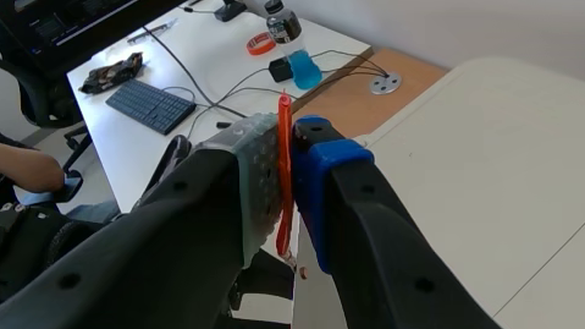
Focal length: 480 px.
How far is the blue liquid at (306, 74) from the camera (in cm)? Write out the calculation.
Physical size: about 8.8 cm
Edges: (295, 53), (312, 86)
Apparent size = sqrt((312 - 295)^2 + (86 - 53)^2) = 37 px
Depth = focal length * physical size / apparent size = 480 * 8.8 / 37 = 114.2 cm
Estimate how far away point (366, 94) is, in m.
1.073
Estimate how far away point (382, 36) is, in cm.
117.6
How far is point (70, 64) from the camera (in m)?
1.340
